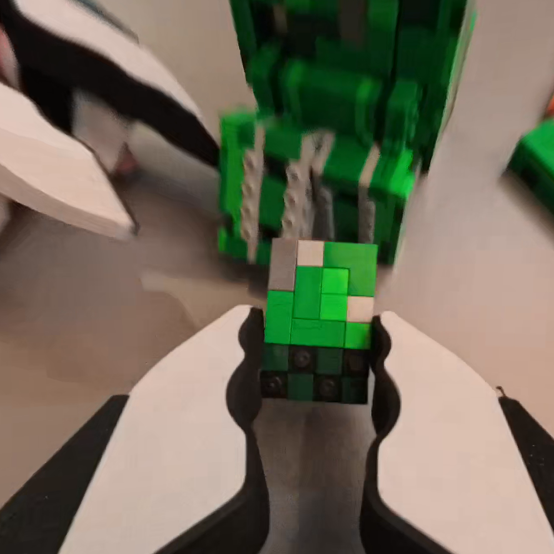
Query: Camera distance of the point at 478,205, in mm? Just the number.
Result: 195
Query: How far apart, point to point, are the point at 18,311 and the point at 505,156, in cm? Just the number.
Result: 22.5
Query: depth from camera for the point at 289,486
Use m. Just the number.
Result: 0.154
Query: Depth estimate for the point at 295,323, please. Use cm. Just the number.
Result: 13.2
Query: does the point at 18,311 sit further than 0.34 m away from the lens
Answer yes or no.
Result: No.
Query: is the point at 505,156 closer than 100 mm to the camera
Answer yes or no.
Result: No.
